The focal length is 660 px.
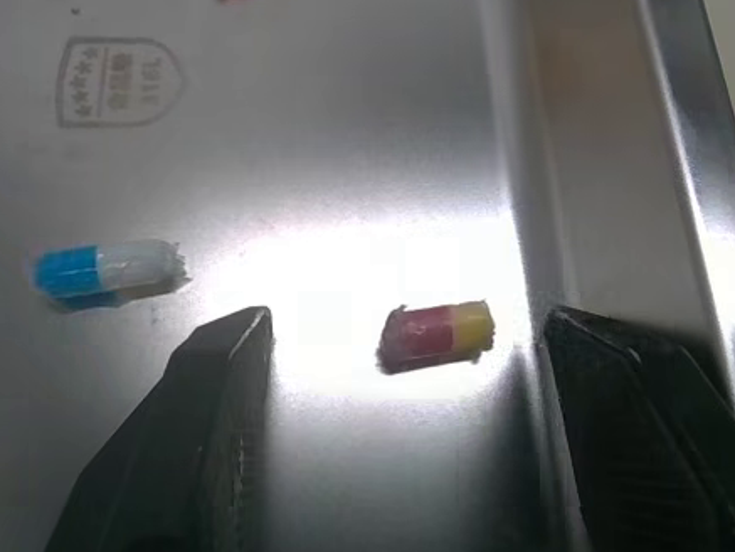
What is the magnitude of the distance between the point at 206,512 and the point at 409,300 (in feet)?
0.172

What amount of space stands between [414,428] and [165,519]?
0.048m

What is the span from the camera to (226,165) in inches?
4.51

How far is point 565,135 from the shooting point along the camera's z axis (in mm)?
111

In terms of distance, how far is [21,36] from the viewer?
12.1 cm

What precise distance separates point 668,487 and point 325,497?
1.92 inches

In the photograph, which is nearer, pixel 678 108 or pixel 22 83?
pixel 678 108

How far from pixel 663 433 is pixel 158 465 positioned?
0.052m

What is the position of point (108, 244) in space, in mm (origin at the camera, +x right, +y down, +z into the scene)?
(-43, -5, 108)

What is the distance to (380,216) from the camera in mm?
113

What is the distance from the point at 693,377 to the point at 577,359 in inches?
0.75

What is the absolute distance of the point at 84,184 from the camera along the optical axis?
0.366ft

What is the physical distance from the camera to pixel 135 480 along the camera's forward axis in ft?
0.214

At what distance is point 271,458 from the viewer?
0.100 meters

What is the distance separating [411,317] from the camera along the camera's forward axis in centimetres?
10.1

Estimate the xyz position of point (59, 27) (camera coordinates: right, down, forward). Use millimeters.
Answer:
(-58, -46, 122)

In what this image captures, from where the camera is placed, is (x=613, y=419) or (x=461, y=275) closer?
(x=613, y=419)

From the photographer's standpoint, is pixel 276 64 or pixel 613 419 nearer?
pixel 613 419

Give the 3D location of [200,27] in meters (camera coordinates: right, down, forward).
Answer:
(-0.031, -0.047, 0.123)

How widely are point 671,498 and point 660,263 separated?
0.034 m

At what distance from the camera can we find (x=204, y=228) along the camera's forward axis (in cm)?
11.0
